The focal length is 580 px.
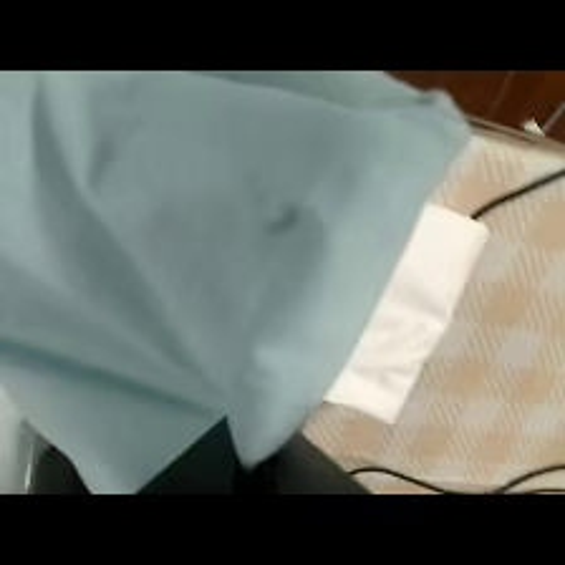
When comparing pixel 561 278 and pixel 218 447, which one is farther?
pixel 561 278

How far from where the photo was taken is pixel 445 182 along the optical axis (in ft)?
1.347

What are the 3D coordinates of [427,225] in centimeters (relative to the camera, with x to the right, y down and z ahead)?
(13.2, -6.4, 42.0)

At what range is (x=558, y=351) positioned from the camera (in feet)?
1.670

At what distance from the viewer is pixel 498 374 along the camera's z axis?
505 millimetres

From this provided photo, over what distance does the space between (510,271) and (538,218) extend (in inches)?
1.75

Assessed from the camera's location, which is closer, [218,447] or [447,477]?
[218,447]

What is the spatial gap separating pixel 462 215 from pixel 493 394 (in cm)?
18.0

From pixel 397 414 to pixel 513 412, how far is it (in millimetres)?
118

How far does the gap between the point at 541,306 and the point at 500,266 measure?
62mm

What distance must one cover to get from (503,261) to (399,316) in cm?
9.1

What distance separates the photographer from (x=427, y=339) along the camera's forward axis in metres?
0.468

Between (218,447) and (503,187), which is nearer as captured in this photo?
(218,447)

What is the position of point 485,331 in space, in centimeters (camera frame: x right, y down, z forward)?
(19.9, 1.5, 48.0)

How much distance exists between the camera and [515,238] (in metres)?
0.445

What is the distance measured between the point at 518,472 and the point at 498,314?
0.631ft

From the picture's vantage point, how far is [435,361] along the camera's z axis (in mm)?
482

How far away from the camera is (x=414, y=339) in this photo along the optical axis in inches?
18.31

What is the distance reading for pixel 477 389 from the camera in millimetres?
507

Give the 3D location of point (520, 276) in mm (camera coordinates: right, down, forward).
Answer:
(220, -30, 462)

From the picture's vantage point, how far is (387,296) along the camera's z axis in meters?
0.441
